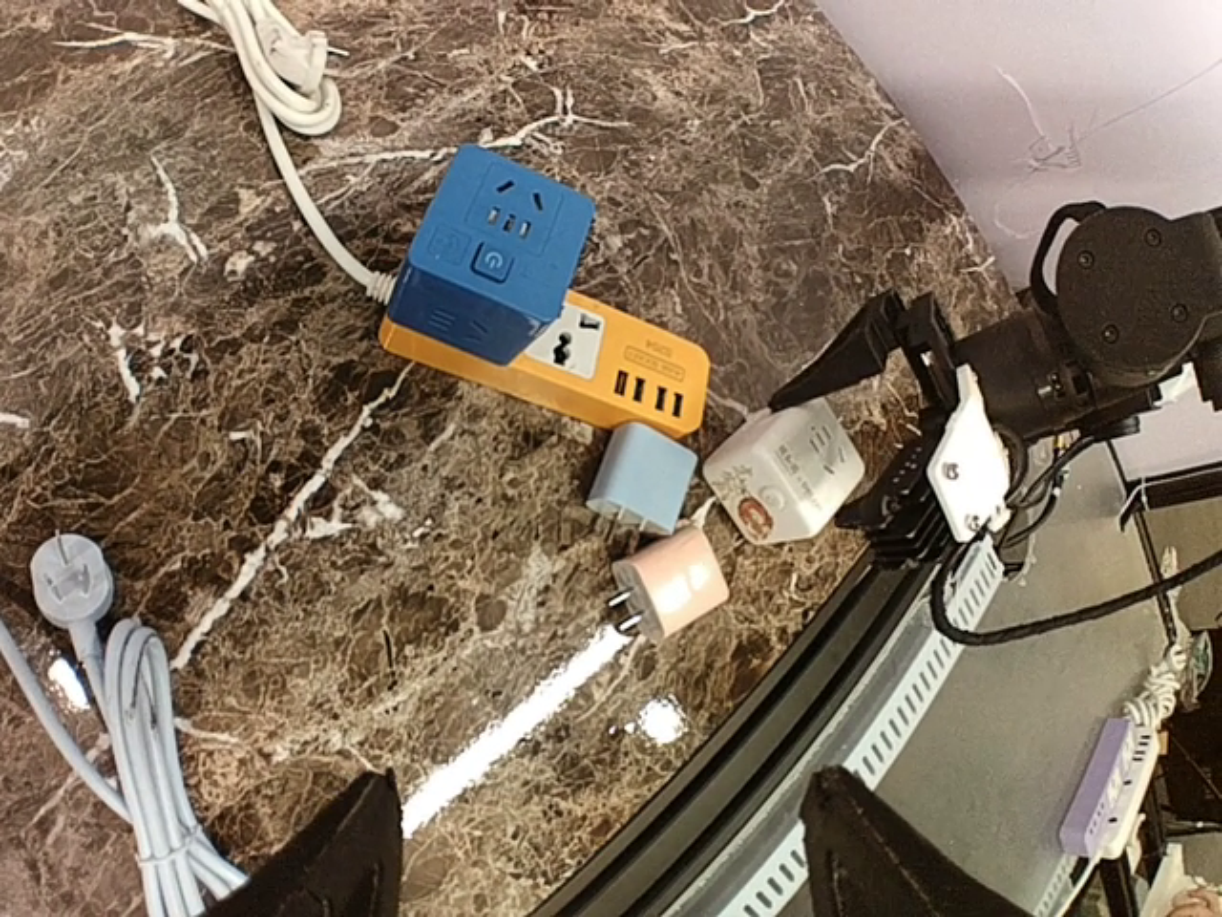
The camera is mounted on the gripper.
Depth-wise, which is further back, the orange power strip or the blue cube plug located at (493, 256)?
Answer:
The orange power strip
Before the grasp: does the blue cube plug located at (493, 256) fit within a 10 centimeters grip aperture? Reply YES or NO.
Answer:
YES
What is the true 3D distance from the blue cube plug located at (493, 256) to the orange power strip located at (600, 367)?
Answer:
9.4 centimeters
